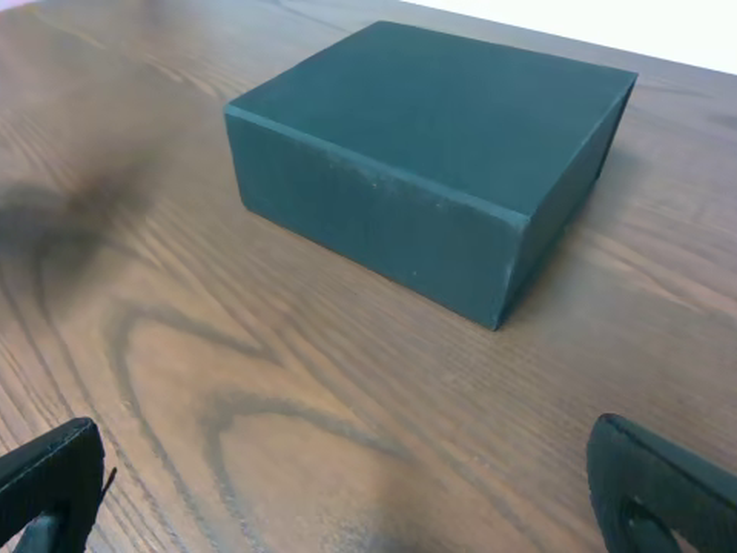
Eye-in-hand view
Which way should the end effector shift to line up with the dark teal matte cardboard box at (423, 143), left or right? -> right
how far in front of the tool tip is the dark teal matte cardboard box, along the approach
(Unit: meters) Number only. -> 0.207
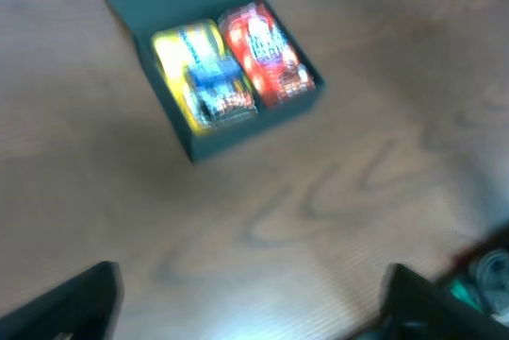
Which way should the end effector shift to line up with the dark teal matte cardboard box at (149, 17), left or right? -> left
how far in front of the tool tip is the dark teal matte cardboard box, along the approach
(Unit: meters) Number only. -> 0.383
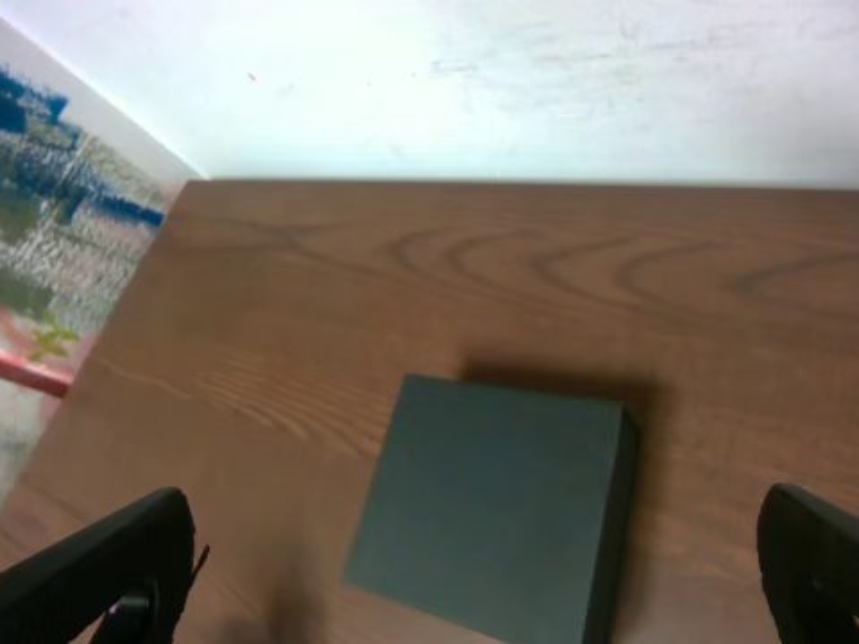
Which way should the end effector shift to line up with the dark teal matte cardboard box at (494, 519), left or right? -> right
how far in front of the tool tip is the dark teal matte cardboard box, along the approach
(Unit: meters) Number only. -> 0.266
